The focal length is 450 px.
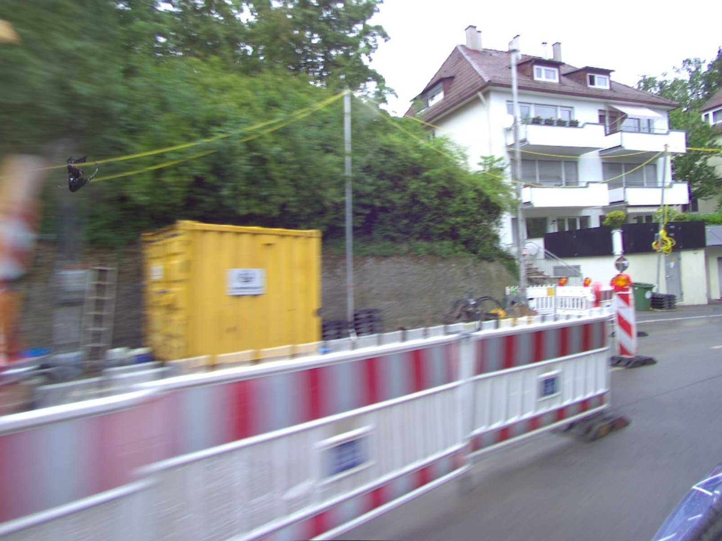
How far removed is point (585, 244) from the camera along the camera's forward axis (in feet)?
62.5

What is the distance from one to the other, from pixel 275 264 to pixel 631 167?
2486 centimetres

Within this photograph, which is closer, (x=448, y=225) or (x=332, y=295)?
(x=332, y=295)

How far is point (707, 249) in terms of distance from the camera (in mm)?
21657

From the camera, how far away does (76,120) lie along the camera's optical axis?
336 centimetres

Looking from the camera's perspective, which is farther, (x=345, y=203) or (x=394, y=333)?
(x=345, y=203)

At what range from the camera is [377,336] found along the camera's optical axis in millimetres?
11076

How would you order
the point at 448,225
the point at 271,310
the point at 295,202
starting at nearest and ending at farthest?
1. the point at 271,310
2. the point at 295,202
3. the point at 448,225

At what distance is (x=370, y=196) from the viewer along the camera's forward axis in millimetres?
12082

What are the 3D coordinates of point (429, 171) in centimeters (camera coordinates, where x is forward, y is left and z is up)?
(1295, -196, 275)

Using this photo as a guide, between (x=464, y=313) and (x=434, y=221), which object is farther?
(x=434, y=221)

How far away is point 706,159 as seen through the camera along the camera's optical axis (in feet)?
98.8

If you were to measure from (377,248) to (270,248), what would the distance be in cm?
530

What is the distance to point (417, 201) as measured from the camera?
13296 millimetres

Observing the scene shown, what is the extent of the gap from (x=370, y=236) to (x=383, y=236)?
409 millimetres

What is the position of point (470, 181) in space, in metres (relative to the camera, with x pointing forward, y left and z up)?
(14.28, -3.46, 2.74)

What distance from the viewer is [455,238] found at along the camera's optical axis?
14420 millimetres

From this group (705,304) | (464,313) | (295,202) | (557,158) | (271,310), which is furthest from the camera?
(557,158)

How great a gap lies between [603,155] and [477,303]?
57.6 feet

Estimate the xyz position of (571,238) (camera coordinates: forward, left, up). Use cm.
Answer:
(1959, -906, 132)

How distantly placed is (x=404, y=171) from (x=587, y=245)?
32.2ft

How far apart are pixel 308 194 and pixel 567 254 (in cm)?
1372

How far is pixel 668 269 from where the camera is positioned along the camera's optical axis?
1851 centimetres
